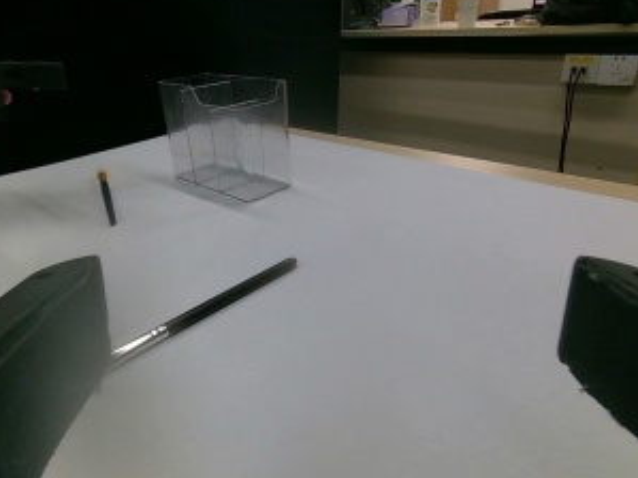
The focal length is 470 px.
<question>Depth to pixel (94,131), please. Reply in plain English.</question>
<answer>In this image, the depth of pixel (94,131) is roughly 929 millimetres.</answer>
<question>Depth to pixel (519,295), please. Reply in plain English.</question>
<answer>In this image, the depth of pixel (519,295) is roughly 275 millimetres.</answer>
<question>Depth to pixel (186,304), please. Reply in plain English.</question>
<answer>In this image, the depth of pixel (186,304) is roughly 278 millimetres.</answer>
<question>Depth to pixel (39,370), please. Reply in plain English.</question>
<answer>In this image, the depth of pixel (39,370) is roughly 64 millimetres.</answer>
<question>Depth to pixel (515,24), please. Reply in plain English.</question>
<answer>In this image, the depth of pixel (515,24) is roughly 1387 millimetres.</answer>
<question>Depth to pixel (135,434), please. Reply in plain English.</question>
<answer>In this image, the depth of pixel (135,434) is roughly 193 millimetres.</answer>
